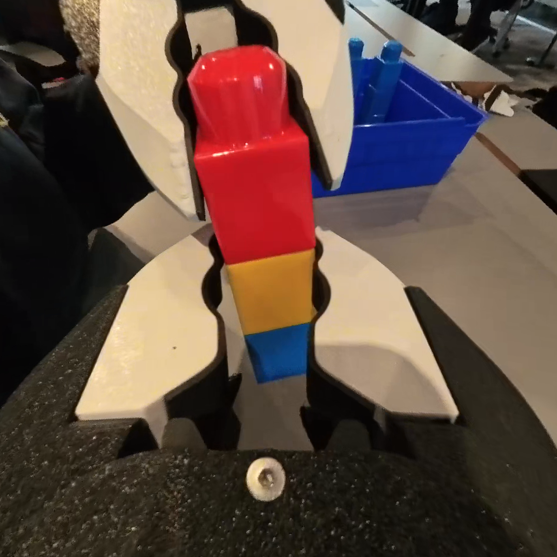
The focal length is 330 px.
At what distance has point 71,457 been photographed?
2.19 inches

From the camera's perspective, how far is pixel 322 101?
3.52 inches

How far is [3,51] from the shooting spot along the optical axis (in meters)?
0.790

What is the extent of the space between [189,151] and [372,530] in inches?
3.37

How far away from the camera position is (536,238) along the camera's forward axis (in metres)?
0.407

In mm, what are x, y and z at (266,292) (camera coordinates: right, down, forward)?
(-5, 4, 114)

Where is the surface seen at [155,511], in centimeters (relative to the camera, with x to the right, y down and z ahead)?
(-1.7, 3.2, 4.7)

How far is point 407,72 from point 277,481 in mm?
589

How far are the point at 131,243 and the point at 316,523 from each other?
0.354 m

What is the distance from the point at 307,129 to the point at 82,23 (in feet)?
0.277

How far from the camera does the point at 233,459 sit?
0.053 m

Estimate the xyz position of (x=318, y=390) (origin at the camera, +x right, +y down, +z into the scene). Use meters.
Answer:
(0.008, 0.024, 0.074)

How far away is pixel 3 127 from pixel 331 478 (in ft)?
0.817

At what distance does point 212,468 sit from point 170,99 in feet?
0.296

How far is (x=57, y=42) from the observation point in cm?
96.4

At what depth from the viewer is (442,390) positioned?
0.068m

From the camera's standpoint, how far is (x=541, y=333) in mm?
323

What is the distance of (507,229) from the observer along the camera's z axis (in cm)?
41.4
